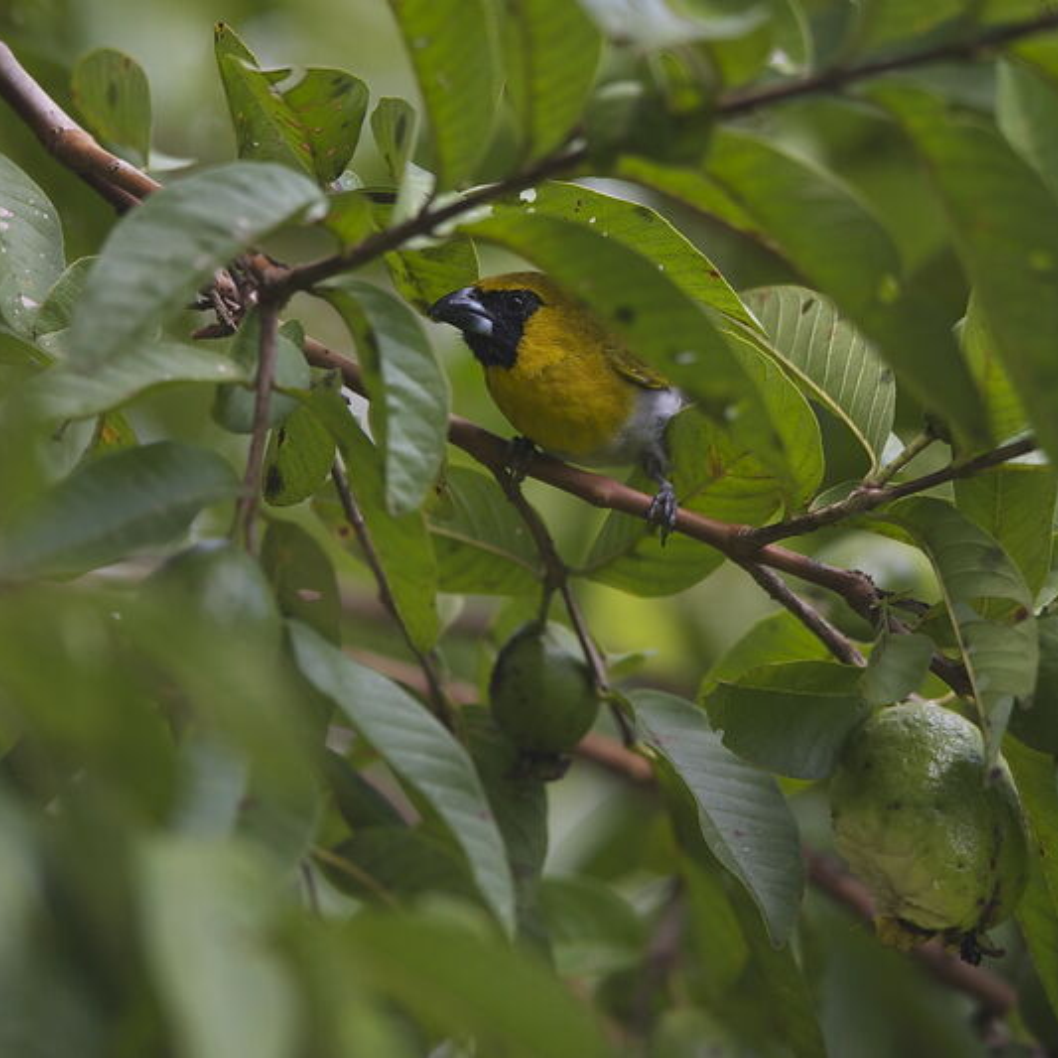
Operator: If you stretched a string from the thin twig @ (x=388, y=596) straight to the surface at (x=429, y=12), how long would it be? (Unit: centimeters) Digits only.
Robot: 19.7
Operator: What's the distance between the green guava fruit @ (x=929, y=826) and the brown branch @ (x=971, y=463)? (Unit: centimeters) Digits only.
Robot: 9.1
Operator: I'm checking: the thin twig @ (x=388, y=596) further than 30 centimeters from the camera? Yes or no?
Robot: Yes
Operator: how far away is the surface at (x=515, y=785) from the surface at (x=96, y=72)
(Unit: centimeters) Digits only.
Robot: 25.2
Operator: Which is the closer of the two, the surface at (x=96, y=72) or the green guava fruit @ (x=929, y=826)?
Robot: green guava fruit @ (x=929, y=826)
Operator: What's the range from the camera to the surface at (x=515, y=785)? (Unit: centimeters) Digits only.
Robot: 69.1
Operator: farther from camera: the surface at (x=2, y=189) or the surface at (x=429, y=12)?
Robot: surface at (x=2, y=189)
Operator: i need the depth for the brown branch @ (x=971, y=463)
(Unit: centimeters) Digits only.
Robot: 59.7
